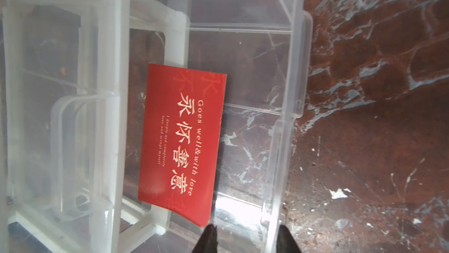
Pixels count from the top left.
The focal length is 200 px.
The actual length of the red postcard seen at 182,143 is close to 6 inches.
